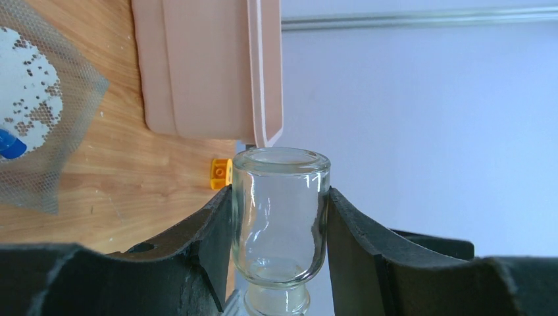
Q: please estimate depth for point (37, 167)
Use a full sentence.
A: Point (37, 167) has a depth from the camera of 199 mm.
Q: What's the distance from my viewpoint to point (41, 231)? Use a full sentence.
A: In camera coordinates, point (41, 231) has a depth of 202 mm.
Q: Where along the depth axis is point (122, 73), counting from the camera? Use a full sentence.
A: In this image, the depth of point (122, 73) is roughly 293 mm.
